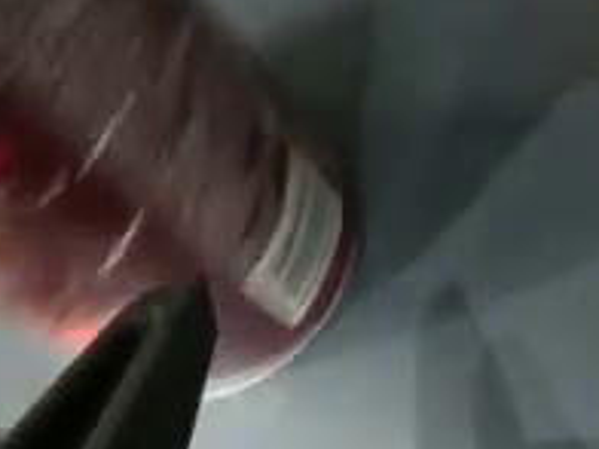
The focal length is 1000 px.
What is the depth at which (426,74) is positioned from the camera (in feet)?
0.78

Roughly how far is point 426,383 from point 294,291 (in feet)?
0.11

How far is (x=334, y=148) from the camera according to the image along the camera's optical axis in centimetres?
23.7

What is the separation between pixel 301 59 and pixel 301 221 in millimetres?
61

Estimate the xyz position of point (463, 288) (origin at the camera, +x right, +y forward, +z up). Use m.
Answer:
(0.035, 0.216, -0.014)

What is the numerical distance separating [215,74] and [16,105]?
0.04 m

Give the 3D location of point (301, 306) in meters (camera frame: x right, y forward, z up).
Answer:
(0.001, 0.208, -0.017)

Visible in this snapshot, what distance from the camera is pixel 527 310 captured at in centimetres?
21.0

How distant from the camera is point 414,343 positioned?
0.21 metres

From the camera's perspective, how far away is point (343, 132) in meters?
0.24

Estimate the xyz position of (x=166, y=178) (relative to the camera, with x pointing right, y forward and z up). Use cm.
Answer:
(-1.9, 15.9, 0.6)

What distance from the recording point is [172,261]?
169 millimetres

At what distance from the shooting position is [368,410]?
0.701 feet

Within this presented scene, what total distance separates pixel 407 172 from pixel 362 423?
2.27 inches

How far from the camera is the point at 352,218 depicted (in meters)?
0.23

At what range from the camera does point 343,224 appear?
221 millimetres
